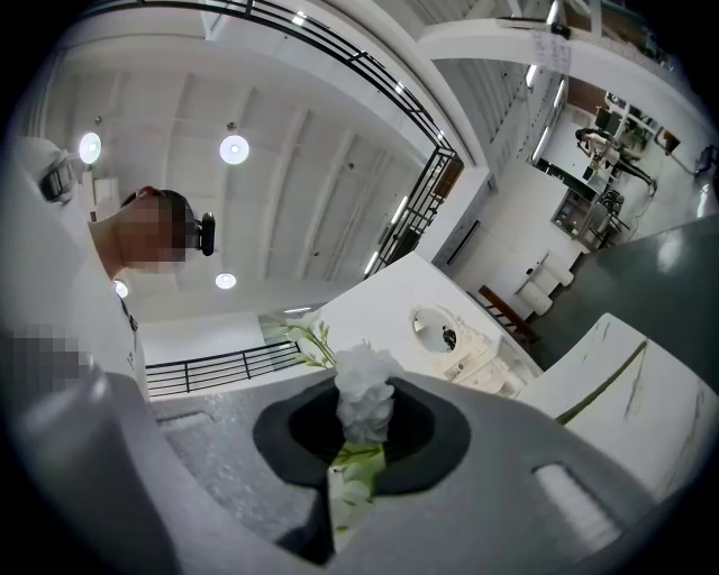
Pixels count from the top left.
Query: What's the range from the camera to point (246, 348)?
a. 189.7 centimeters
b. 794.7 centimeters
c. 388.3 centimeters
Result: c
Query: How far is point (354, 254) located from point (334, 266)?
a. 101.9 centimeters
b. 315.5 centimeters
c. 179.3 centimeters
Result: a
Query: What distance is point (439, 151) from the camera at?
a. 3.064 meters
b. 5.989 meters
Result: a
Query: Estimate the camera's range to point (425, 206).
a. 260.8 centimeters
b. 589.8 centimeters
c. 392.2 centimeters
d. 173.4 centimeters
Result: c
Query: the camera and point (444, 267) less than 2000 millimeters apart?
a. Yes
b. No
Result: b
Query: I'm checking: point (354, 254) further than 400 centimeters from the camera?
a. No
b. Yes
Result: b
